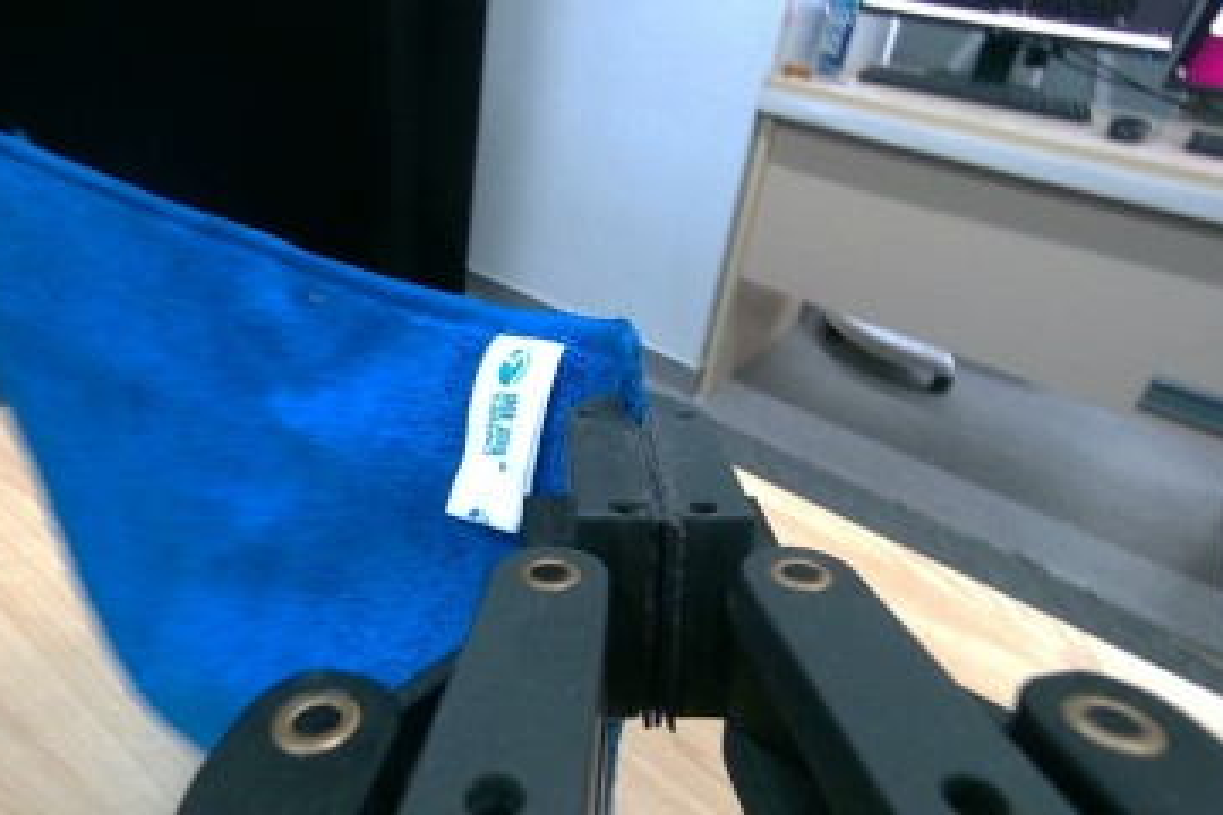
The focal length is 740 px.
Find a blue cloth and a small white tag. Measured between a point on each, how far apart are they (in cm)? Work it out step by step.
Blue cloth: at (236, 378), depth ≈ 17.7 cm
Small white tag: at (514, 371), depth ≈ 13.7 cm
Gap across the image ≈ 7.0 cm
Depth gap = 17.7 - 13.7 = 4.0 cm
Distance = sqrt(gap across the image^2 + depth gap^2) = sqrt(7.0^2 + 4.0^2) = 8.1 cm
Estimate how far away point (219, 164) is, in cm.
126.6
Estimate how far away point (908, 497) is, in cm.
153.4
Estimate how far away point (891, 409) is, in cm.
182.0
